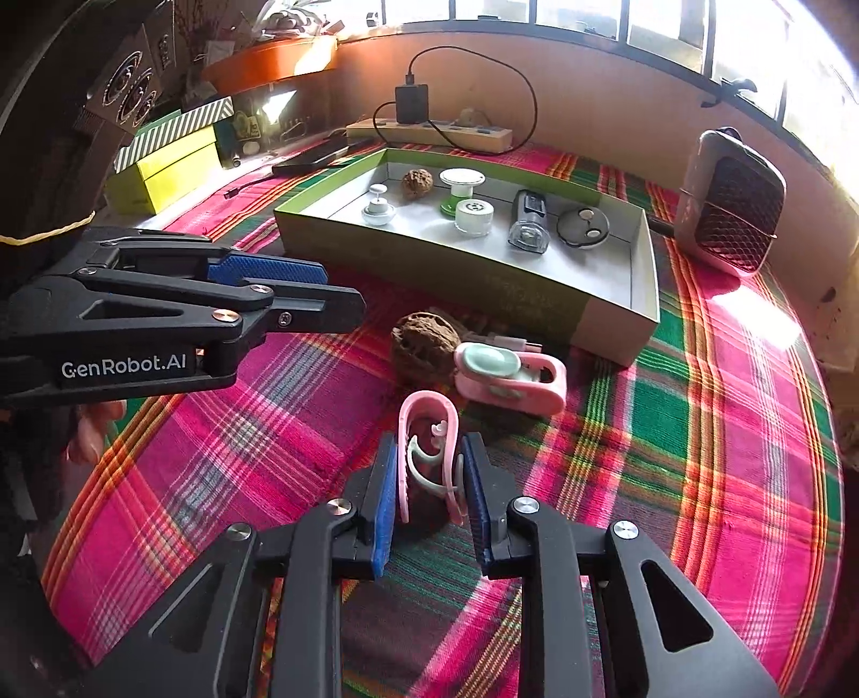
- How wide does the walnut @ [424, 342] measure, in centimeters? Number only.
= 2.6
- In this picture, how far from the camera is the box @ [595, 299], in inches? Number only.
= 5.3
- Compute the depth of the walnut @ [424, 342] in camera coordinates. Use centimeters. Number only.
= 13.0
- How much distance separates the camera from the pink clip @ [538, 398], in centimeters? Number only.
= 12.5
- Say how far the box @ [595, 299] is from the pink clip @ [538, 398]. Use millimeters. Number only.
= 54
